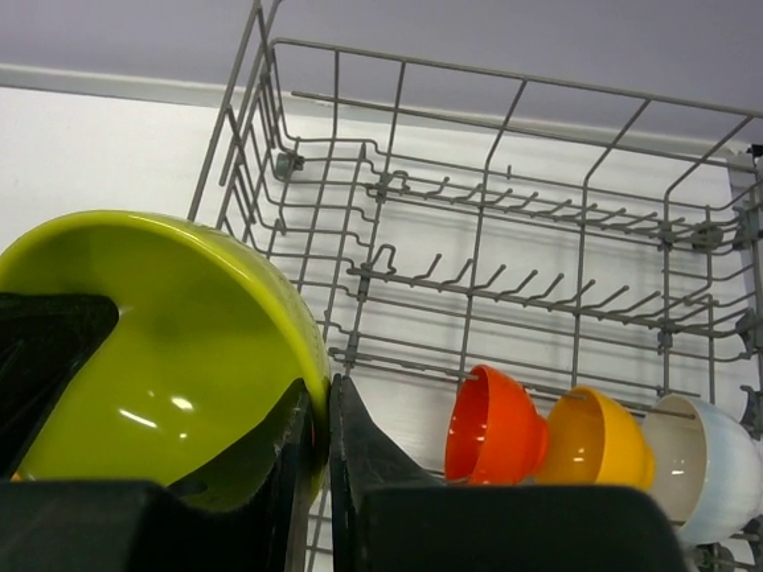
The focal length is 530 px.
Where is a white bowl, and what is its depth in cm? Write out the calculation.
Location: (710, 465)
Endpoints: (659, 399), (741, 528)
Size in pixels = √((741 − 659)² + (528 − 399)²) = 153 px
Physical size ≈ 11.3 cm
Distance = focal length × physical size ÷ size in pixels = 530 × 11.3 ÷ 153 = 39.1 cm
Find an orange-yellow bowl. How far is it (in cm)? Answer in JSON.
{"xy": [598, 440], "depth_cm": 39.4}
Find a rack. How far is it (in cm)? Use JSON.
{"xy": [485, 213], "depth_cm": 57.3}
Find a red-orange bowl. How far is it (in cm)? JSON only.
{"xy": [495, 426], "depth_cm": 37.6}
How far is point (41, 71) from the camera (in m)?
0.648
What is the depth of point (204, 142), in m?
0.617
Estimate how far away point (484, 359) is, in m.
0.527
